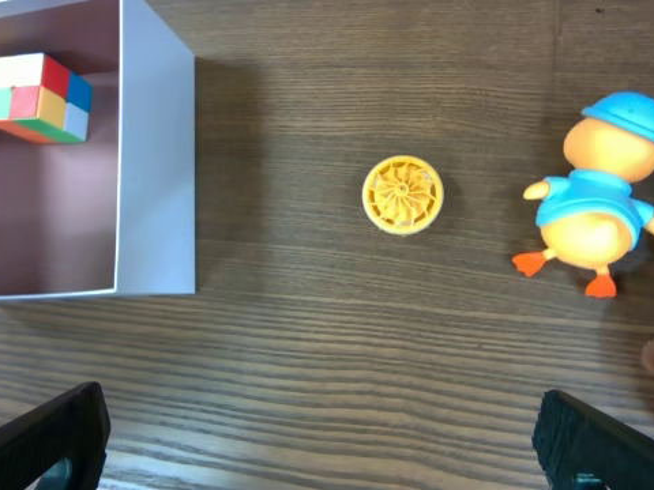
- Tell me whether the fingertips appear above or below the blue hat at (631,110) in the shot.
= below
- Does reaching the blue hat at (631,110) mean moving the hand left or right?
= right
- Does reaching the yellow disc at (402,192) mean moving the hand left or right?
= right
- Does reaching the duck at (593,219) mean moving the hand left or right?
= right
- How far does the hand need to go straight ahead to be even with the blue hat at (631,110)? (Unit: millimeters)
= 180
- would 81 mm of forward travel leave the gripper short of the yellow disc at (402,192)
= yes
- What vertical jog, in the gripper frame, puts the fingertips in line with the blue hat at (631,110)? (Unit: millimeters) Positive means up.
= 37
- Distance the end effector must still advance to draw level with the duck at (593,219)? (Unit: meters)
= 0.154
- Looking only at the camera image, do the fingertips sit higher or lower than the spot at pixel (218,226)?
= lower
